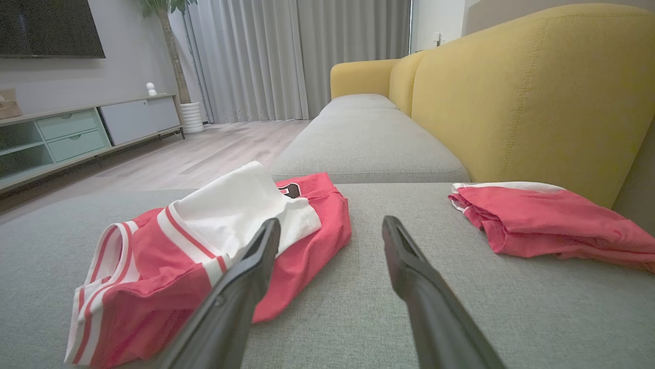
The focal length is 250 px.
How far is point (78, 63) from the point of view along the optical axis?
2.01 meters

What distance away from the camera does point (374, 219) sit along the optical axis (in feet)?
1.10

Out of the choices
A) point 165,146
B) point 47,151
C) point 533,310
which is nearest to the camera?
point 533,310

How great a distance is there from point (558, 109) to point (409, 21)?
10.913 feet

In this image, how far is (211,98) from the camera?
369.7 centimetres

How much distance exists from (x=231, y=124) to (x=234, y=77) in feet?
2.18

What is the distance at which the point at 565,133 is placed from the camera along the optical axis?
0.49 metres

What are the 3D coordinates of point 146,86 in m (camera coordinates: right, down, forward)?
(-1.931, -1.260, 2.624)

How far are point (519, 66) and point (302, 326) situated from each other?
62.5 centimetres

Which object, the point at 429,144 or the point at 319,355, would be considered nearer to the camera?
the point at 319,355

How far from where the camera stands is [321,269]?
10.03 inches

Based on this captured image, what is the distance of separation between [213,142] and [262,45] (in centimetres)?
164.4

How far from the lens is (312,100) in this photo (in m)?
3.56

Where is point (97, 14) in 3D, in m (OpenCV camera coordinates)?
(-2.100, -1.736, 2.150)

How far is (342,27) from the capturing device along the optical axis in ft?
10.31

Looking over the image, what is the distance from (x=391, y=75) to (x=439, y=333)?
276.7 centimetres

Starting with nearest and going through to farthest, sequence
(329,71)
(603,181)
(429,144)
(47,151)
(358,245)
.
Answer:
(358,245)
(603,181)
(429,144)
(47,151)
(329,71)

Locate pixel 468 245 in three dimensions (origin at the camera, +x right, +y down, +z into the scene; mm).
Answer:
(157, 46, 279)

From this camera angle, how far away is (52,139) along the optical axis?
1606 millimetres

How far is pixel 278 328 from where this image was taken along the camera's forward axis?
0.666 feet

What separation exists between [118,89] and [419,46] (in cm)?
308.2

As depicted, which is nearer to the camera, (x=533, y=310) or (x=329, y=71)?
(x=533, y=310)

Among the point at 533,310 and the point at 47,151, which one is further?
the point at 47,151
